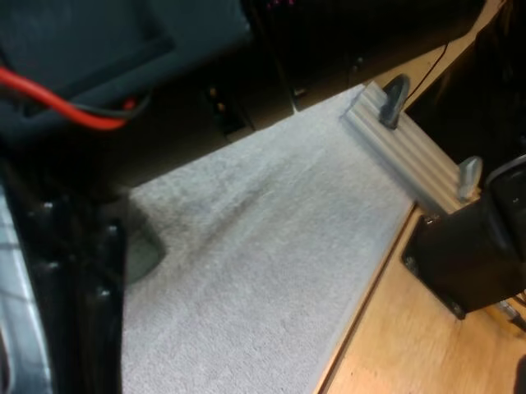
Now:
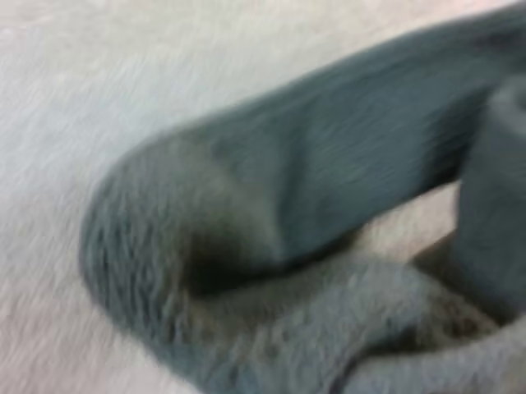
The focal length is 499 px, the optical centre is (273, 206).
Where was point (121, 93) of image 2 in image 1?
out of view
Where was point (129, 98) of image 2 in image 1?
out of view
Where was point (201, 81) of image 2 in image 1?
out of view
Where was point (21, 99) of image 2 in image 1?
out of view
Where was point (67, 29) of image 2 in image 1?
out of view
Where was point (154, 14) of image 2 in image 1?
out of view
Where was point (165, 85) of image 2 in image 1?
out of view
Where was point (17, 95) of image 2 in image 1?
out of view
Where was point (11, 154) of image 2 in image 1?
out of view
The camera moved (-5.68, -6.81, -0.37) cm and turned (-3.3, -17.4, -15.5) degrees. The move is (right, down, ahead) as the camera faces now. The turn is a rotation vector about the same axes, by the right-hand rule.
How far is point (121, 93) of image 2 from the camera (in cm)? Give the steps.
Same point in image 1: out of view, so can't triangulate
Depth ≈ 31.8 cm
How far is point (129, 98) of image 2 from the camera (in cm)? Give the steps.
Same point in image 1: out of view, so can't triangulate
Depth ≈ 32.0 cm
